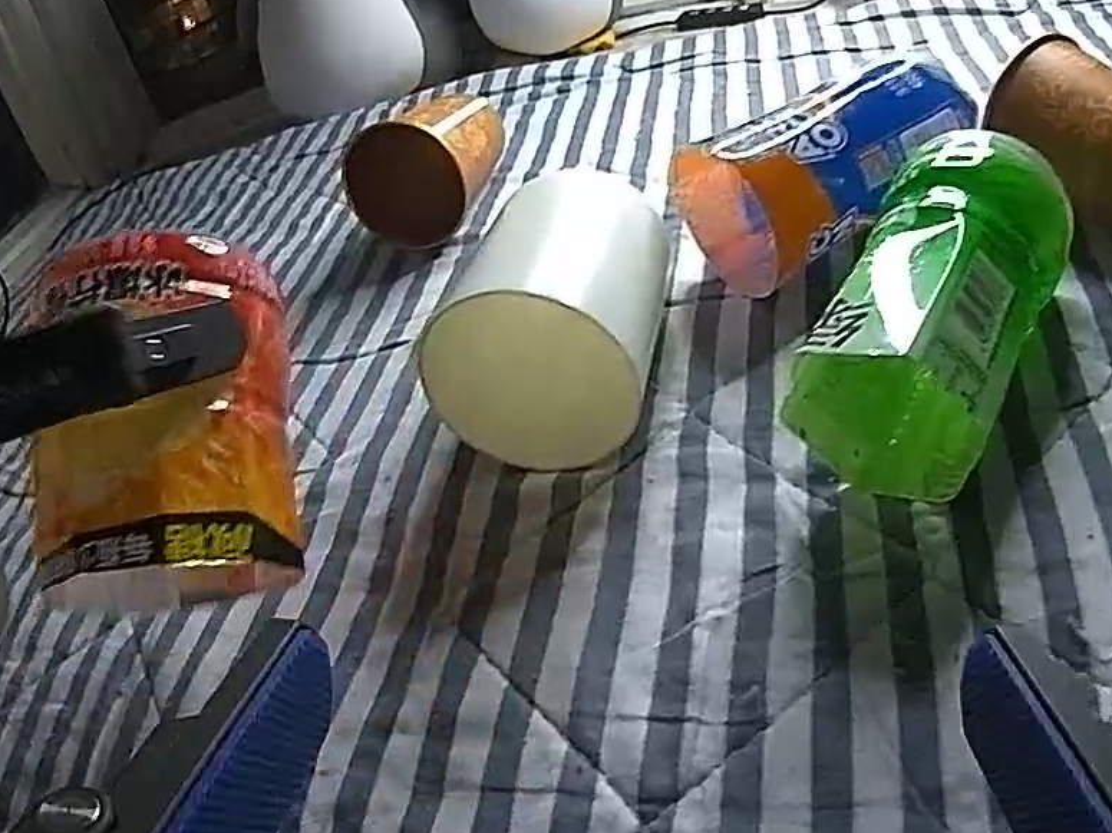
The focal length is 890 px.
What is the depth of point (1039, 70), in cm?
31.2
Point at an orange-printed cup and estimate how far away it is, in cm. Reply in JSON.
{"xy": [164, 503], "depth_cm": 20.0}
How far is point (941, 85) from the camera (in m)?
0.346
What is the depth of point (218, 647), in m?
0.281
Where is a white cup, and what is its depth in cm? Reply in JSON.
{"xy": [538, 341], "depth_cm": 27.7}
